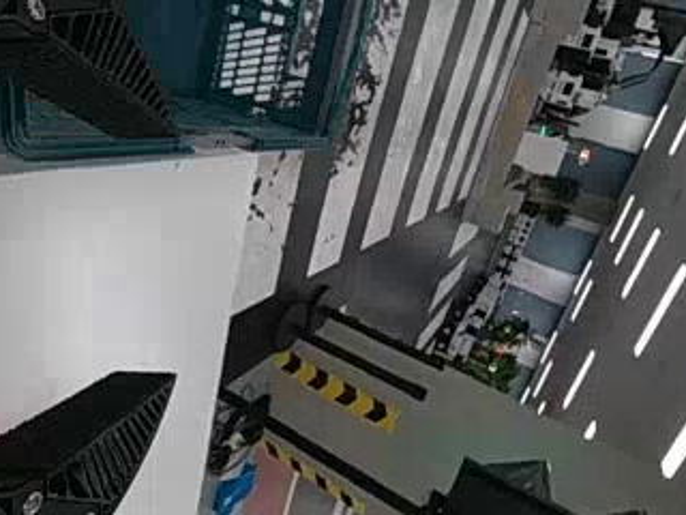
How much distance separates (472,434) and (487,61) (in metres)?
3.52

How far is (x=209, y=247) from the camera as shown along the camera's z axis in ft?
1.96

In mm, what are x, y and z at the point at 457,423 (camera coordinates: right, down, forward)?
(646, 940, 2627)

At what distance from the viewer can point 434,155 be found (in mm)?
4069

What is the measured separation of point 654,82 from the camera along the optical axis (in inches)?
463.08

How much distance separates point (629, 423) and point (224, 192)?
570.3 centimetres

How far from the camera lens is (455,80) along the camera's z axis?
3803mm

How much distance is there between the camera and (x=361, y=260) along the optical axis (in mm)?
3491

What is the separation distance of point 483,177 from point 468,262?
3021mm

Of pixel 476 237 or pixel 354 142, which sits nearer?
pixel 354 142

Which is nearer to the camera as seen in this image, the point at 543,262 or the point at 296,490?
the point at 296,490

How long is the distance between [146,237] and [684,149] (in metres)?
9.74

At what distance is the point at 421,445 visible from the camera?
2.45 metres

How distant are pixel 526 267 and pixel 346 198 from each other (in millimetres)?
12382

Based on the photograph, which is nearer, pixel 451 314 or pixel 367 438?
pixel 367 438

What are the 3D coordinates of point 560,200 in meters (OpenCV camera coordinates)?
(6.156, -1.613, 13.150)

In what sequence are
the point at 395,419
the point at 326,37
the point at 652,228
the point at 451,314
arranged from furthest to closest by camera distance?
the point at 451,314 → the point at 652,228 → the point at 395,419 → the point at 326,37

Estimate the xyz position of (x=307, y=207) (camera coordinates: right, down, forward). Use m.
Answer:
(-0.184, -0.261, 2.409)

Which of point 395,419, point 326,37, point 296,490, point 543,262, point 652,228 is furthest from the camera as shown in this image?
point 543,262

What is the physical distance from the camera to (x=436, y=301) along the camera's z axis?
24.608 feet

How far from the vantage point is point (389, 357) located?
3.09 metres

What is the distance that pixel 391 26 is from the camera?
2.44 m

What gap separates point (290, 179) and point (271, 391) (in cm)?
138.0
